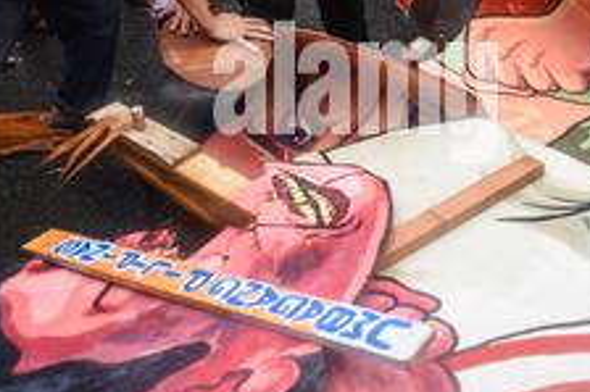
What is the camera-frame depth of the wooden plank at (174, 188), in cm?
258.8
